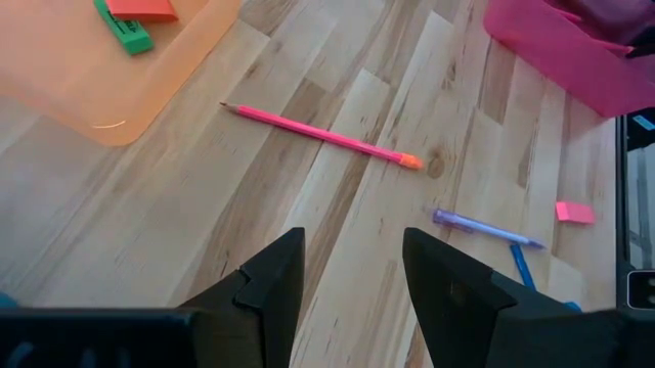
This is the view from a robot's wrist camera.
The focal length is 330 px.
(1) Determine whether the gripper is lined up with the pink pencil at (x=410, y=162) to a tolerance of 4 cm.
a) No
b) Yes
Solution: a
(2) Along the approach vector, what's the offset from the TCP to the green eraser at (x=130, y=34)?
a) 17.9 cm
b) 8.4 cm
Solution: a
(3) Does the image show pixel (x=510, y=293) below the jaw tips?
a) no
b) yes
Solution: b
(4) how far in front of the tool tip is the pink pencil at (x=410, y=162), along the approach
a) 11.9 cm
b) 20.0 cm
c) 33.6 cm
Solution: b
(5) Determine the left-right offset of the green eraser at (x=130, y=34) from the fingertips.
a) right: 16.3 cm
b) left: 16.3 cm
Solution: b
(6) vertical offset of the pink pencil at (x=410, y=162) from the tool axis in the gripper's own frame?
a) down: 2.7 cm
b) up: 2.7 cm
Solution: a
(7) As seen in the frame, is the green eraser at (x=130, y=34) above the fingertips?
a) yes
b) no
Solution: a
